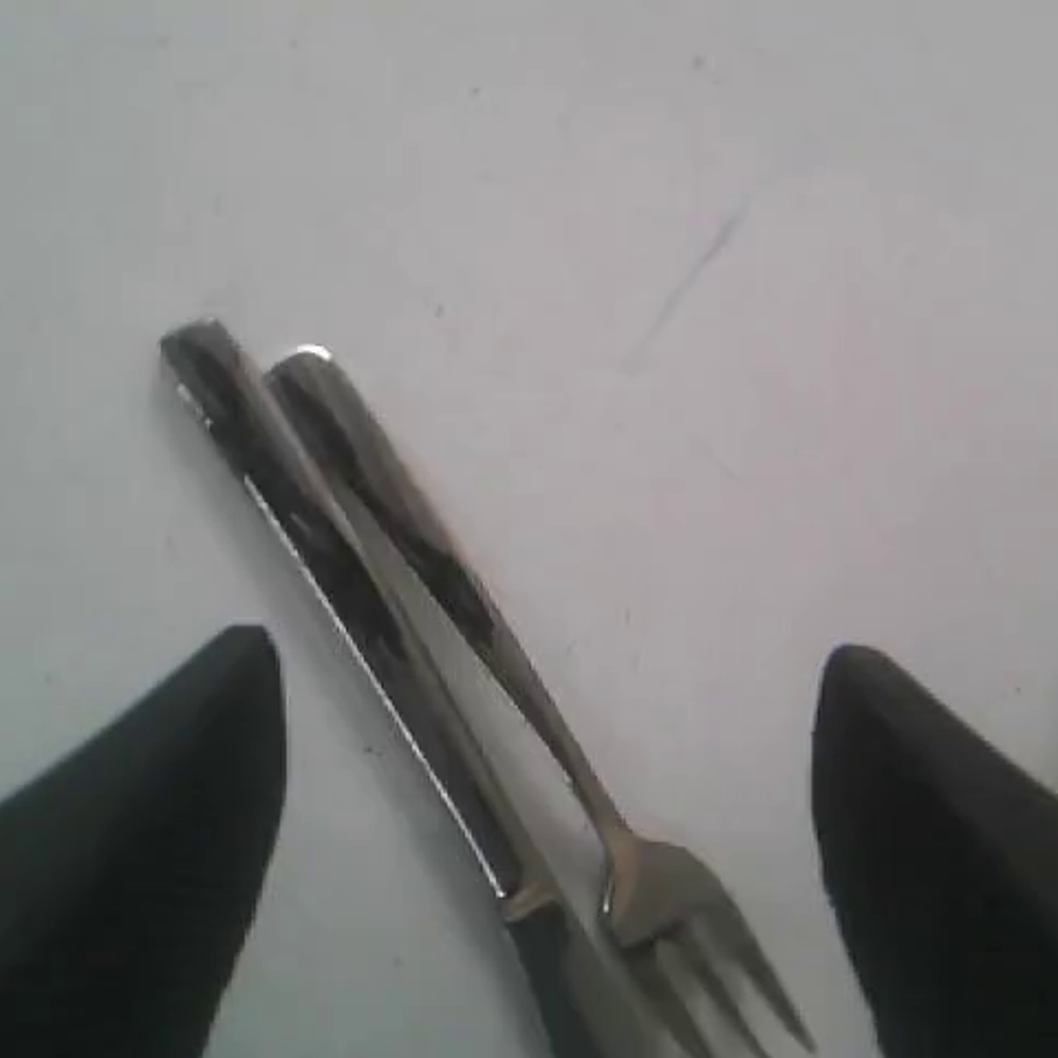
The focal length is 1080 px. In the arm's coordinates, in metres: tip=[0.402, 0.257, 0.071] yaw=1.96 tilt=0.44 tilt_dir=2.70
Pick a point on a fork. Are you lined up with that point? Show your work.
Fork: pixel (534, 704)
Going straight down, the gripper lands at: (447, 655)
Offset right in the picture ≈ 0.016 m
Offset up in the picture ≈ -0.010 m
Picture right, in the arm's axes = (cos(yaw), sin(yaw)) = (cos(1.96), sin(1.96)) = (-0.379, 0.925)
Picture up, in the arm's axes = (-sin(yaw), cos(yaw)) = (-0.925, -0.379)
Move = offset right × picture right + offset up × picture up = 0.016 × (-0.379, 0.925) + (-0.010) × (-0.925, -0.379) = (0.003, 0.019) m
Target = tip + move = (0.402, 0.257) + (0.003, 0.019) = (0.405, 0.276) m
Length of the move = √(0.003² + 0.019²) = 0.019 m
Lined up (within 0.02 m)? 0.019 < 0.02, so yes
